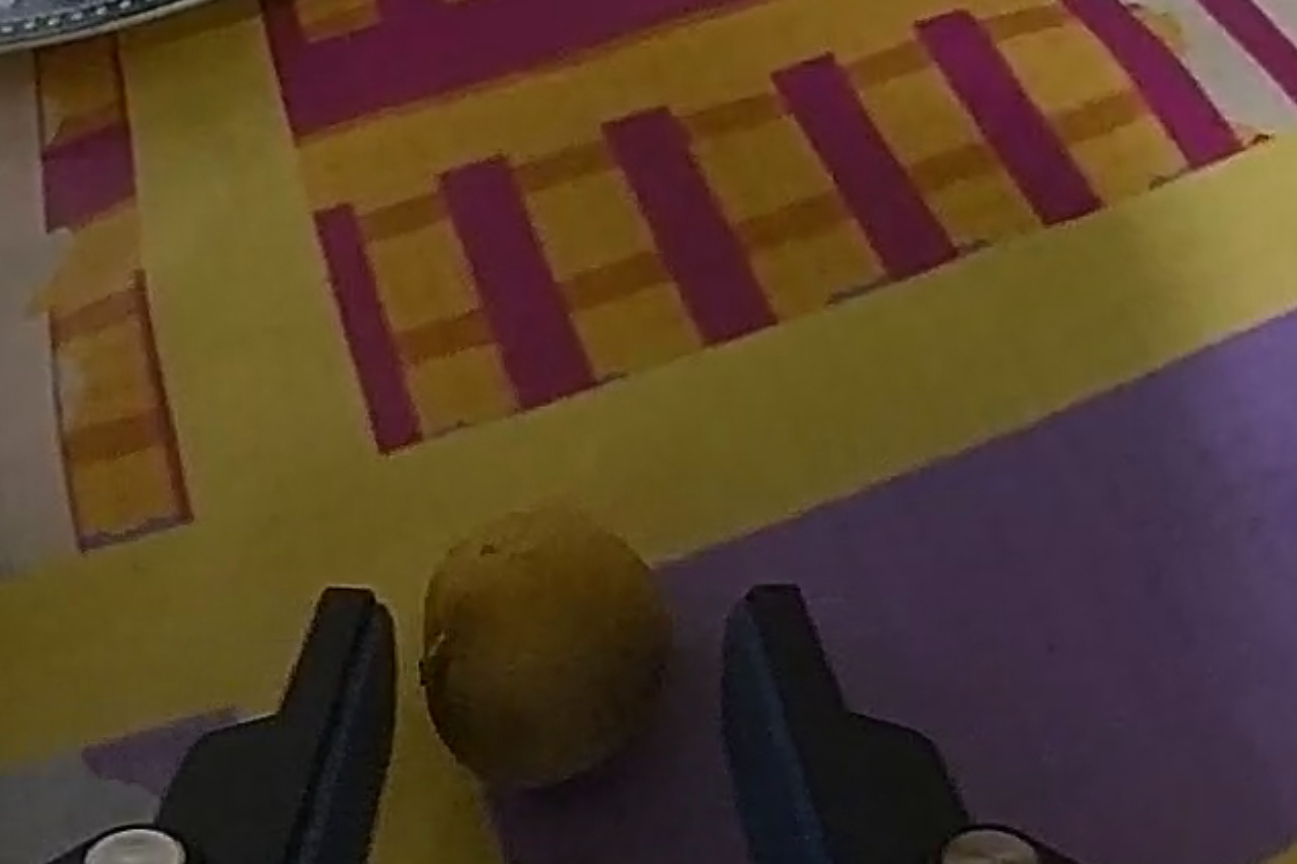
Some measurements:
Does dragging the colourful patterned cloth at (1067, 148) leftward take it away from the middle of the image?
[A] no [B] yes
[A] no
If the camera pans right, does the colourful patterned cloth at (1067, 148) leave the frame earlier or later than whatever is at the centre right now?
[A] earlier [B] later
[B] later
